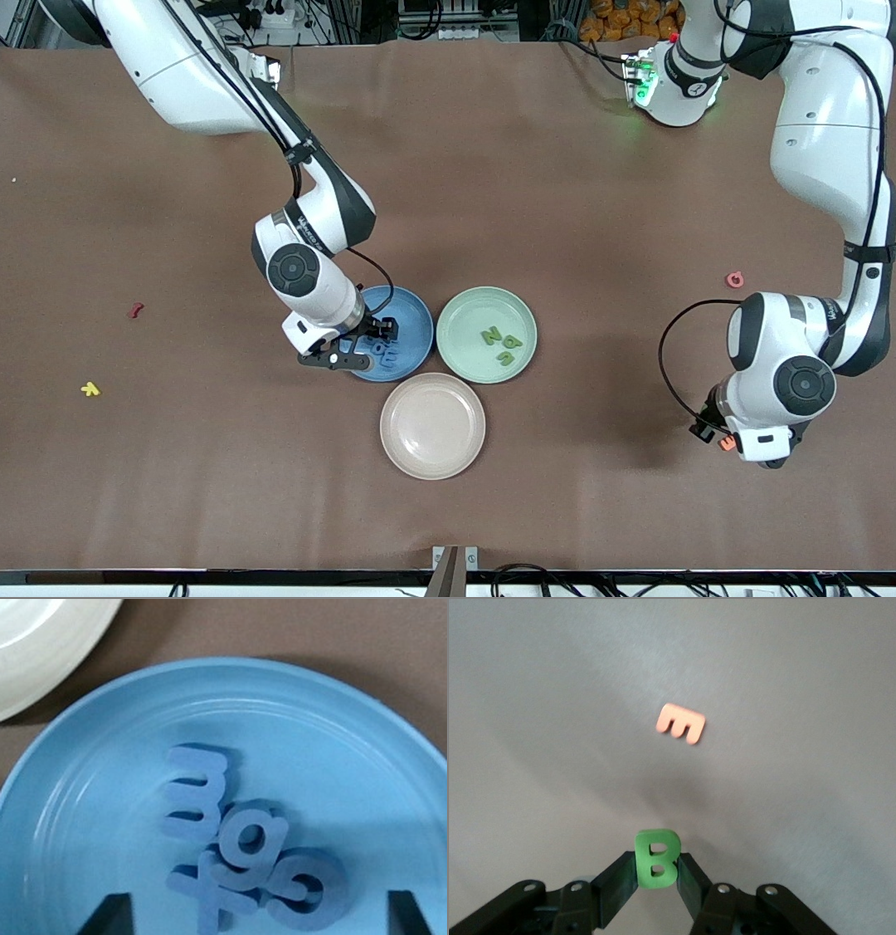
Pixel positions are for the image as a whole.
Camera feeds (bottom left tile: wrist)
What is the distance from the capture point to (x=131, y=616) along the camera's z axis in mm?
200

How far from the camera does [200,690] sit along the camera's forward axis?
0.614 feet

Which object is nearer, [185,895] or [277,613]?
[277,613]

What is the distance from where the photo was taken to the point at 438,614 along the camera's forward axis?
17.4 centimetres

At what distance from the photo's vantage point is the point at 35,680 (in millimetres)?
197

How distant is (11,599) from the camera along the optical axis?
0.21 m

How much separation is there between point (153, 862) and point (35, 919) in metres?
0.05

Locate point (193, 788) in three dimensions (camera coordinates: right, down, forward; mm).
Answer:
(-11, 8, 201)

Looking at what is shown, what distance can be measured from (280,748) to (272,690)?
2.3 cm

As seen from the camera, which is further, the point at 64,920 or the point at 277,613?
the point at 64,920

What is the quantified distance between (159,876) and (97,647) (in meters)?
0.10

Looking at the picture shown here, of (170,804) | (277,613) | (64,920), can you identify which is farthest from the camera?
(64,920)

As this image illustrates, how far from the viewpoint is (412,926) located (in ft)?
0.42

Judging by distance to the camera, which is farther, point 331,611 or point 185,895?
point 185,895

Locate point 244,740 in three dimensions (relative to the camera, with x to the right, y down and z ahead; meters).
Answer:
(0.008, -0.010, 0.194)

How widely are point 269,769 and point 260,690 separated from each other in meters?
0.03

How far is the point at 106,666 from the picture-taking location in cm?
20.7

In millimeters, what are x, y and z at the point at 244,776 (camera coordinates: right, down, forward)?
(8, 3, 199)

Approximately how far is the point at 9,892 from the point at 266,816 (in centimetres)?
10.5

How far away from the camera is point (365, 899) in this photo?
201 millimetres

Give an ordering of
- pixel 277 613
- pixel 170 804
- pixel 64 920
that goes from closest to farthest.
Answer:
pixel 277 613 → pixel 170 804 → pixel 64 920

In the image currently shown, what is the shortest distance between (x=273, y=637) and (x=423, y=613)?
56mm

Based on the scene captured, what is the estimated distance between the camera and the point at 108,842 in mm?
220
